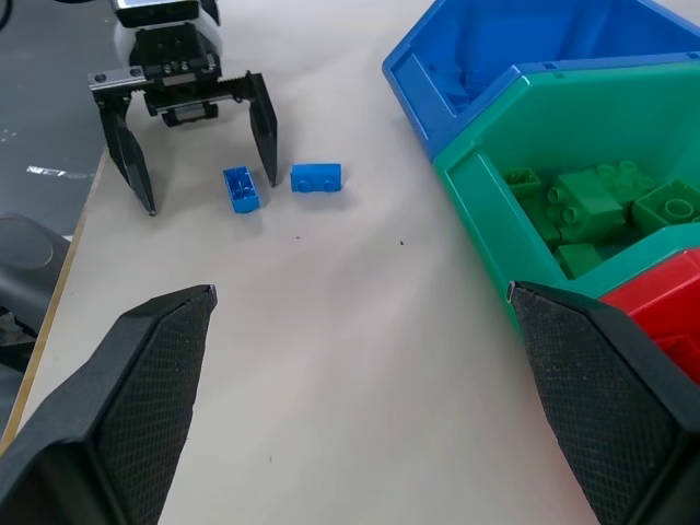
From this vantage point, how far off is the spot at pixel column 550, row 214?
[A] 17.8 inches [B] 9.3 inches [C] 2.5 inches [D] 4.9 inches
B
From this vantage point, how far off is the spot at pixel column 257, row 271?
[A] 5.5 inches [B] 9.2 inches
B
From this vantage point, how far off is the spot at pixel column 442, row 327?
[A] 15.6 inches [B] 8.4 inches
B
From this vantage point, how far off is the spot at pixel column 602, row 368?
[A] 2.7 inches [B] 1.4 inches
A
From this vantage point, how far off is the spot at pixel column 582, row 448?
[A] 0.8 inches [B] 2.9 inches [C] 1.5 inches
B
